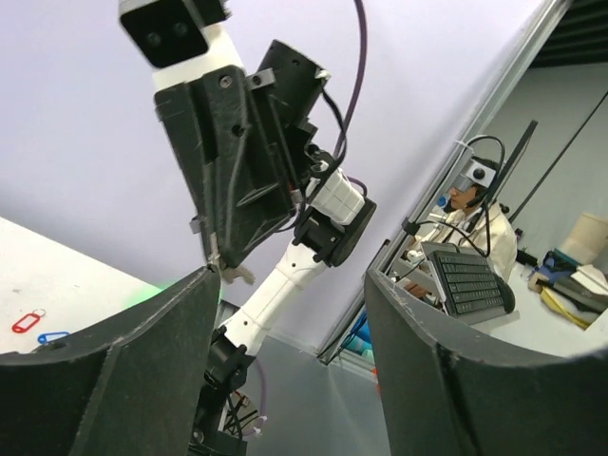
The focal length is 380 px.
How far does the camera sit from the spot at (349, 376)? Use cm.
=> 92.6cm.
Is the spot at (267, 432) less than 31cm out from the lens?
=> No.
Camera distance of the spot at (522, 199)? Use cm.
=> 334.7cm.
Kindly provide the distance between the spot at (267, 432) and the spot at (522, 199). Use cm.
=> 344.3cm.
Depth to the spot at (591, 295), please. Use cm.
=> 226.2cm.
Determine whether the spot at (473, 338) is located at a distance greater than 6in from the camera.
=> No.
